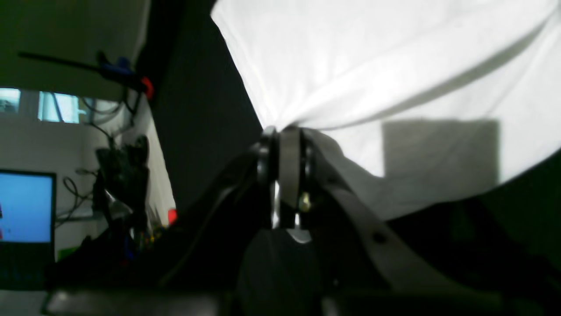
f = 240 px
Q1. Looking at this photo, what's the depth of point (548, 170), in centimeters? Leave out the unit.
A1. 10.2

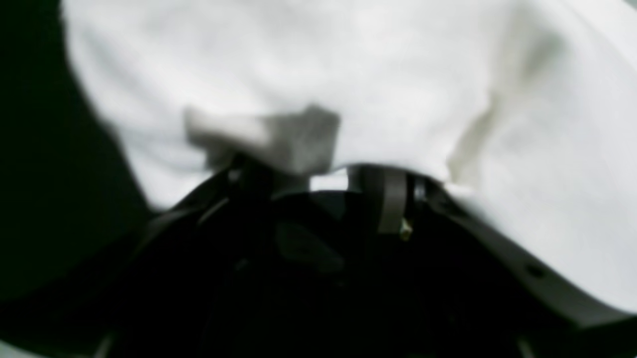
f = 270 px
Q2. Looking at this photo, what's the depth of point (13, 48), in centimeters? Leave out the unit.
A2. 10.8

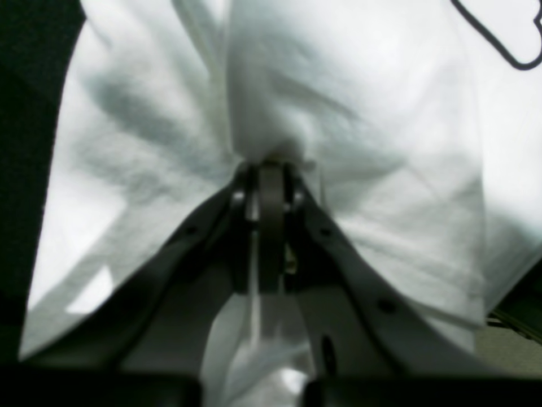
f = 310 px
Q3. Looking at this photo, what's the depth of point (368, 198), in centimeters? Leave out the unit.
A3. 13.3

